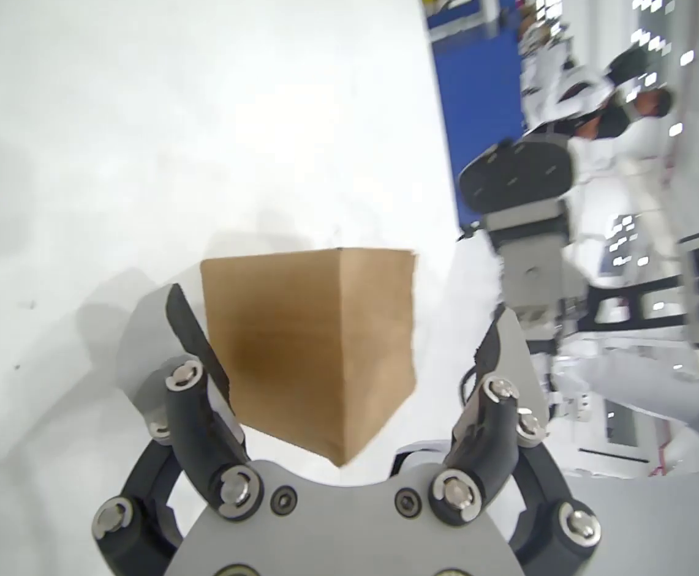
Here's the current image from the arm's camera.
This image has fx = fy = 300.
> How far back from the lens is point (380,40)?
about 30.8cm
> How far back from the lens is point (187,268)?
about 13.6cm
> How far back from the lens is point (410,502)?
about 5.8cm
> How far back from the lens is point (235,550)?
about 4.9cm
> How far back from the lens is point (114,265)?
about 11.0cm
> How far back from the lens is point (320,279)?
about 10.4cm
